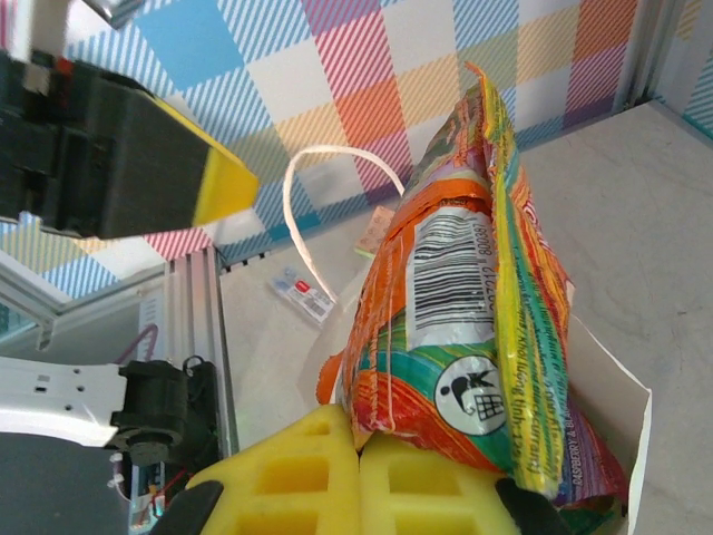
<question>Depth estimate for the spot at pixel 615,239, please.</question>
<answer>21.2 inches</answer>
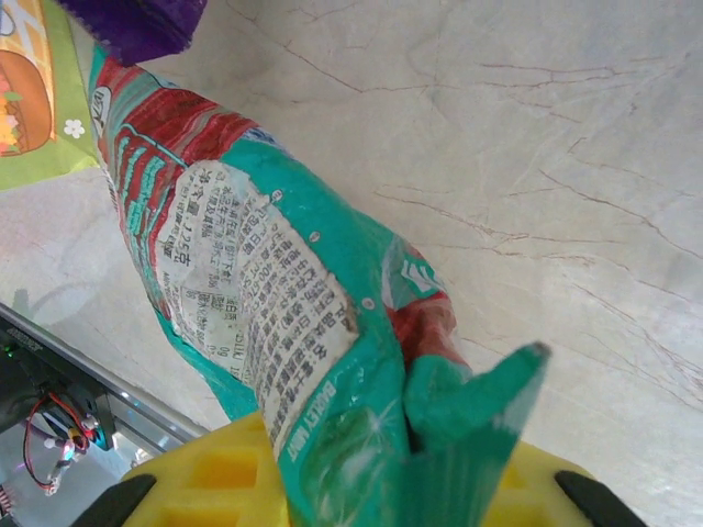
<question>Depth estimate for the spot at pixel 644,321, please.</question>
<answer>4.5 inches</answer>
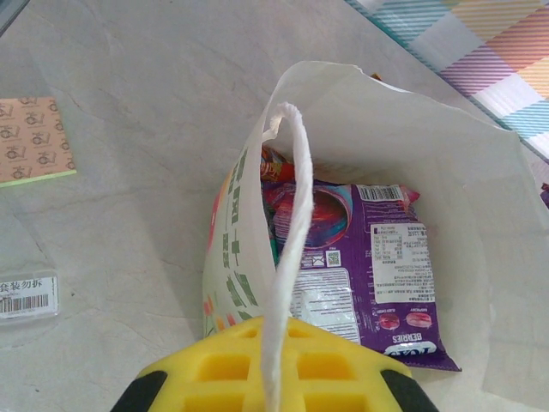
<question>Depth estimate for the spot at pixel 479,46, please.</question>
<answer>22.5 inches</answer>
